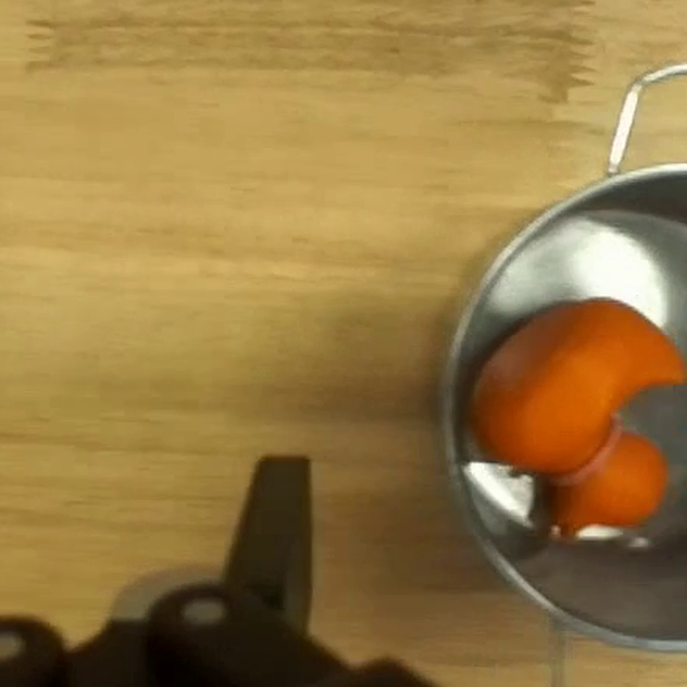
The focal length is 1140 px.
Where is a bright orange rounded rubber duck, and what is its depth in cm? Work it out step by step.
Pixel: (589, 351)
Opposite edges: (530, 473), (669, 341)
Apparent size = sqrt((669 - 530)^2 + (473 - 341)^2) = 192 px
Real size ≈ 4.3 cm
Distance from the camera = focal length * real size / apparent size = 1140 * 4.3 / 192 = 25.5 cm
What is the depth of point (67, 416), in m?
0.28
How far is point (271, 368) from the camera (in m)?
0.28
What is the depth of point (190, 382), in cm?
28.4
